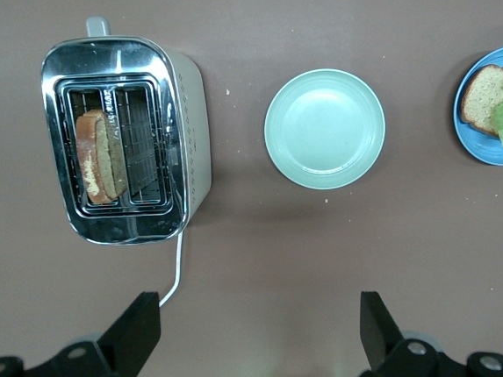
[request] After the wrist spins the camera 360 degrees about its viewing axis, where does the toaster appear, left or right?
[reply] left
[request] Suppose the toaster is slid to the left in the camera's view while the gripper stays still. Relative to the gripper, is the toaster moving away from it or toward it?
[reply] away from it
